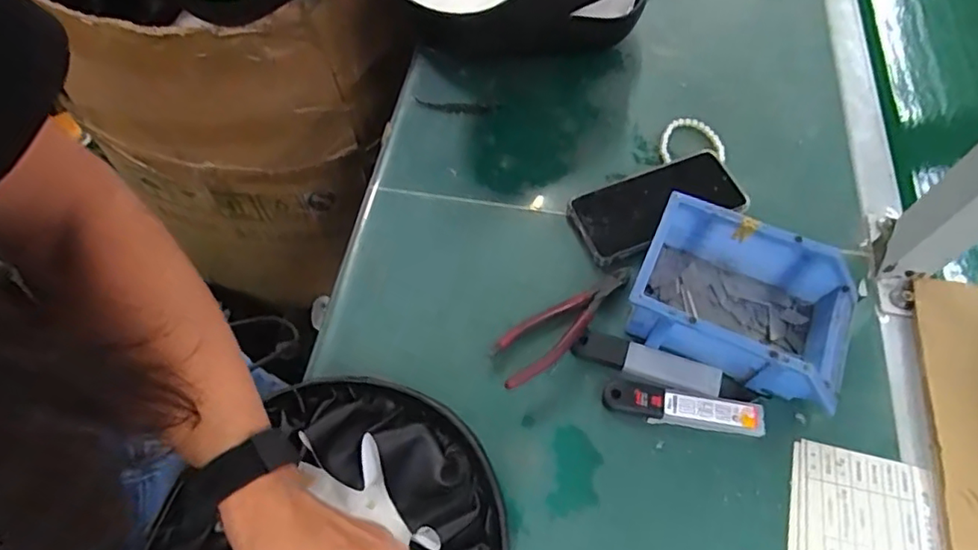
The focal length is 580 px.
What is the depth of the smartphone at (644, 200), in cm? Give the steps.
Edges: (579, 237), (729, 174)
Real size across the view ≈ 16.0 cm
Size in the image = sqrt((729 - 579)^2 + (237 - 174)^2) = 163 px
Distance from the camera = focal length * real size / size in the image = 580 * 16.0 / 163 = 56.9 cm
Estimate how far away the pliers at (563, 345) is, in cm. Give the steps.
Edges: (494, 354), (628, 269)
Real size across the view ≈ 13.8 cm
Size in the image = sqrt((628 - 494)^2 + (354 - 269)^2) = 159 px
Distance from the camera = focal length * real size / size in the image = 580 * 13.8 / 159 = 50.3 cm
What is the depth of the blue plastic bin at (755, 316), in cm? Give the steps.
Edges: (639, 267), (849, 342)
Real size across the view ≈ 18.7 cm
Size in the image = sqrt((849 - 639)^2 + (342 - 267)^2) = 223 px
Distance from the camera = focal length * real size / size in the image = 580 * 18.7 / 223 = 48.6 cm
